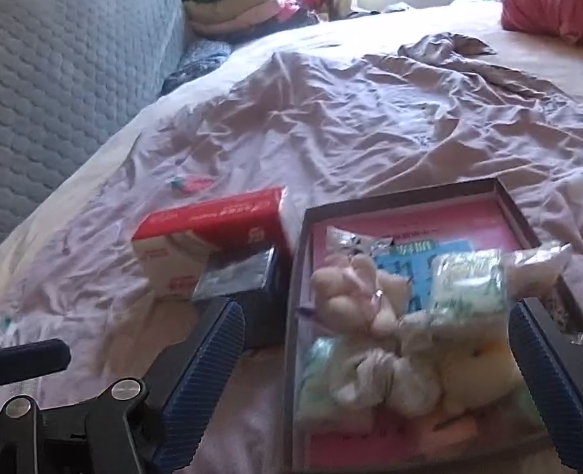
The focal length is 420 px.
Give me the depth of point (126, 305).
Around 46.5 cm
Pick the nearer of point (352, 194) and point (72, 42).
Point (352, 194)
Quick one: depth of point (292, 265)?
Around 41.1 cm
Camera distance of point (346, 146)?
Around 66.3 cm
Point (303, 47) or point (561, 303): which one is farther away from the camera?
Point (303, 47)
